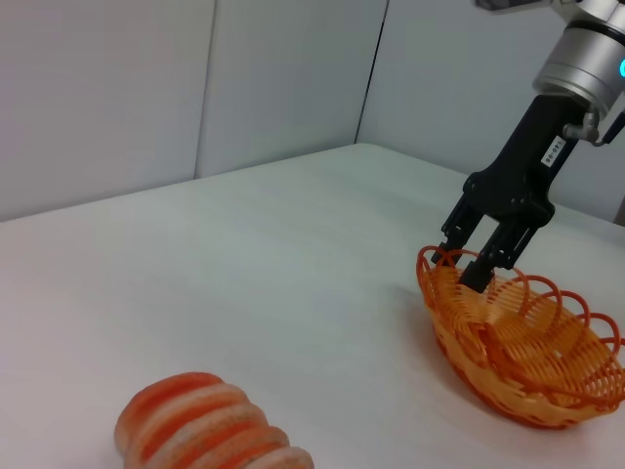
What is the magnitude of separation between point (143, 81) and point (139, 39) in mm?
36

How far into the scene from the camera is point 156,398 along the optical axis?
253 millimetres

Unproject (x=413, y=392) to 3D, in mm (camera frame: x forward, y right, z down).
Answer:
(359, 65, 93)

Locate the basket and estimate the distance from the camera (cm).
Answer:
(523, 343), 40.3 cm

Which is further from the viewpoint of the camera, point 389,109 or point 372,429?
point 389,109

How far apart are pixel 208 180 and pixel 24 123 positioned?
222 mm

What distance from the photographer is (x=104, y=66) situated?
0.473 metres

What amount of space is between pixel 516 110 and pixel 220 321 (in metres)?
0.574

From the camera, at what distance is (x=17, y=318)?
0.351 meters

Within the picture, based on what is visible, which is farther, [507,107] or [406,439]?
[507,107]

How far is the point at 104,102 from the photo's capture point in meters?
0.486

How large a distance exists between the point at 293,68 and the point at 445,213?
0.798 feet

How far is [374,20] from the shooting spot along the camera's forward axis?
814 mm

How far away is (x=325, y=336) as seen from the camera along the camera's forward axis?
396 millimetres

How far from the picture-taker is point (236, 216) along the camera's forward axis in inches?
21.89

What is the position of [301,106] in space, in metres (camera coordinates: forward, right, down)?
(0.743, -0.006, -0.163)

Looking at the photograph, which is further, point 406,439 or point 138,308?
point 138,308

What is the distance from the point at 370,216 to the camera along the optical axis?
62.6cm
